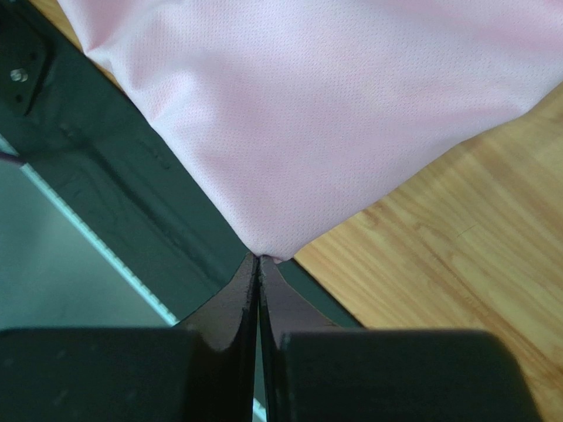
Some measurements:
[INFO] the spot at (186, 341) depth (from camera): 0.033 meters
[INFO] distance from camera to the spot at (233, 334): 0.069 meters
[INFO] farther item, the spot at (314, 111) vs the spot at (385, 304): the spot at (385, 304)
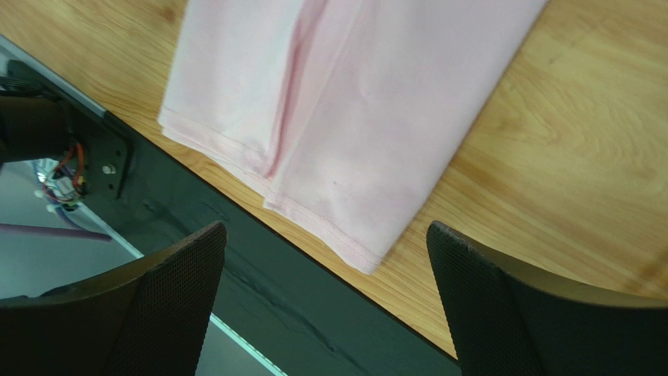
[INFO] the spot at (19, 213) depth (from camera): 0.441 meters
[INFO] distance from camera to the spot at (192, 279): 0.114 meters
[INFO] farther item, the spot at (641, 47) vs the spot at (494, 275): the spot at (641, 47)
